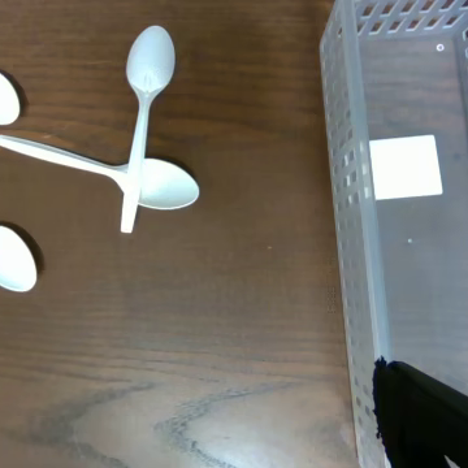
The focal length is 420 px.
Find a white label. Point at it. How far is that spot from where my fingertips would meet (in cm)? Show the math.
Where the fingertips would meet: at (167, 383), depth ≈ 9.5 cm
White label: at (404, 156), depth ≈ 31.3 cm
Forward = object depth - fingertip depth = 31.3 - 9.5 = 21.8 cm
Right of the fingertips ≈ 17.5 cm
Down from the fingertips ≈ -9.2 cm
Straight-line distance = √(forward² + right² + down²) = √(21.8² + 17.5² + (-9.2)²) = 29.4 cm
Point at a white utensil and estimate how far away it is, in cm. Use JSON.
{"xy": [3, 252], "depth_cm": 32.0}
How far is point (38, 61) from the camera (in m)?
0.34
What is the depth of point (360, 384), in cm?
28.0
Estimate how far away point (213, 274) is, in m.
0.32
